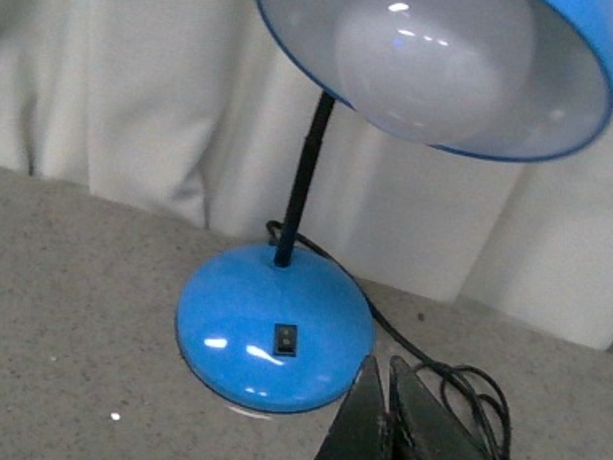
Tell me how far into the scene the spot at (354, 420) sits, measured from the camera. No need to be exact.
8 cm or so.
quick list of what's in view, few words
blue lamp, black cord, white curtain, speckled surface, gripper tips
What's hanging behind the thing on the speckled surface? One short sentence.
A white curtain hangs behind the blue lamp.
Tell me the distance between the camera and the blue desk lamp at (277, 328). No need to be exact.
Maybe 42 cm.
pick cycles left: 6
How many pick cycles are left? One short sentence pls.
There are 6 pick cycles left.
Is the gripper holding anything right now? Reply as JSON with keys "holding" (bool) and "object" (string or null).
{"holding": false, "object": null}
